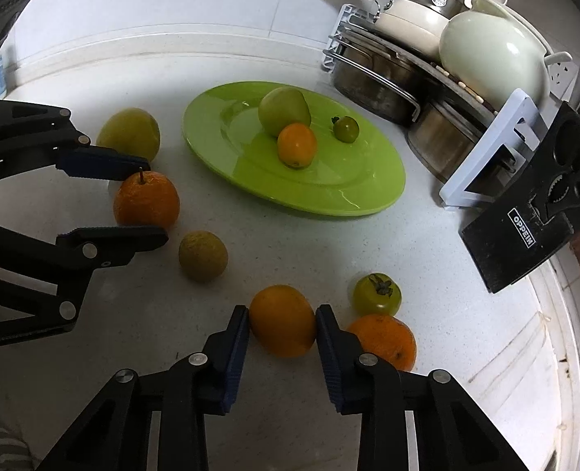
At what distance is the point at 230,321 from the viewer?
10.0 centimetres

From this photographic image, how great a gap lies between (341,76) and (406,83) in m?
0.116

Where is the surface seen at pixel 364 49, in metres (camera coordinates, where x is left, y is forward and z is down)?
(-0.116, 0.297, -0.285)

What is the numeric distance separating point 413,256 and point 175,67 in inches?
16.44

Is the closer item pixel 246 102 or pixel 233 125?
pixel 233 125

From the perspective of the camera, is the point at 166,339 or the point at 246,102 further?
the point at 246,102

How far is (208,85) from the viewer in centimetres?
28.1

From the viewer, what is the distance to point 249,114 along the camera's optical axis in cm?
24.0

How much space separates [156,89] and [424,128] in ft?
1.184

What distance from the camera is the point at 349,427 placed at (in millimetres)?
104

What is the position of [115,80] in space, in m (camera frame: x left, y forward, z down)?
(0.253, 0.251, -0.232)

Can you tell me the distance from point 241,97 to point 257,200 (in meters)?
0.148

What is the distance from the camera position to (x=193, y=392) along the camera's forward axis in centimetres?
5.9

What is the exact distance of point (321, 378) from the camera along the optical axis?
0.118 meters

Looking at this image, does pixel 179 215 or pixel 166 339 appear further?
pixel 179 215

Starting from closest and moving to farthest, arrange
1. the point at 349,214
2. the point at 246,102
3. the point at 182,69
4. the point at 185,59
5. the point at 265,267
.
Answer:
1. the point at 265,267
2. the point at 349,214
3. the point at 246,102
4. the point at 182,69
5. the point at 185,59

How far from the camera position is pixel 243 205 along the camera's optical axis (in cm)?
17.3

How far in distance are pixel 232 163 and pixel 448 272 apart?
0.674 ft

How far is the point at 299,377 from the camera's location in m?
0.116

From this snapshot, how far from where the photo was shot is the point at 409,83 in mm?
306

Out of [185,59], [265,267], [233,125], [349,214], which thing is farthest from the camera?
[185,59]

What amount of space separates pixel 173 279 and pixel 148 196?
0.157 feet

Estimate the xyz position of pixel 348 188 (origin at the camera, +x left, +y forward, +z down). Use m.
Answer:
(-0.048, 0.199, -0.038)
